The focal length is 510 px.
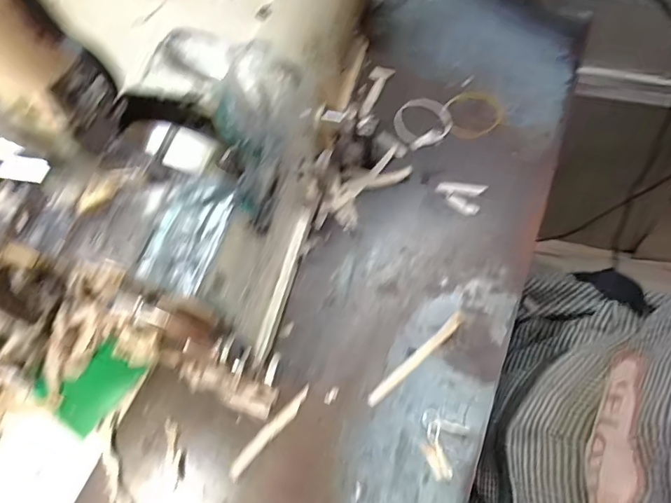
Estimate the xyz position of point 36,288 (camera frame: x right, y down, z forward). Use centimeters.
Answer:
(-22.2, 2.8, 37.6)

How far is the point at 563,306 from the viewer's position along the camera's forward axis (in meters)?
0.454

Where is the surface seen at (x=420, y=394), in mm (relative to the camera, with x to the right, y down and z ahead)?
(63, 106, 376)

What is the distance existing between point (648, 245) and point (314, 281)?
39.33 inches

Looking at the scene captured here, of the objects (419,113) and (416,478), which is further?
(419,113)

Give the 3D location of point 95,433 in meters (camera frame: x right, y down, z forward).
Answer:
(-0.180, 0.137, 0.379)

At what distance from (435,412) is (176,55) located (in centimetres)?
31.1

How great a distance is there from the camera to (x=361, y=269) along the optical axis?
425mm

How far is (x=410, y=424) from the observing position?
1.202 ft

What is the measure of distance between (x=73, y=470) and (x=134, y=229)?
202mm

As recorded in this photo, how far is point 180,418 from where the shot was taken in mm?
377

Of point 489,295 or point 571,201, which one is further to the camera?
point 571,201

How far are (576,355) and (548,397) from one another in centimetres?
4.2

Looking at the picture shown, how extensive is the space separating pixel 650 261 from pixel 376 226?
0.982 meters

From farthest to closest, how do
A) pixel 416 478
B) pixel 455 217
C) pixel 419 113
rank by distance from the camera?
pixel 419 113 > pixel 455 217 > pixel 416 478

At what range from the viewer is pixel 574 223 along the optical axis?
1123 millimetres

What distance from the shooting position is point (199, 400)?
385 millimetres

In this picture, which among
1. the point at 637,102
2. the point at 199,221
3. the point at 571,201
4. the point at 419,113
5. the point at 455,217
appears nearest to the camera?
the point at 199,221

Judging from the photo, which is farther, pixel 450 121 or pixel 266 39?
pixel 450 121

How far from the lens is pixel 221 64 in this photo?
34.6 centimetres

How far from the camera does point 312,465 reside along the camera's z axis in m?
0.362

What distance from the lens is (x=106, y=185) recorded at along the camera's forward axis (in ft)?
1.007

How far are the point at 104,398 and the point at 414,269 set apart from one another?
267mm
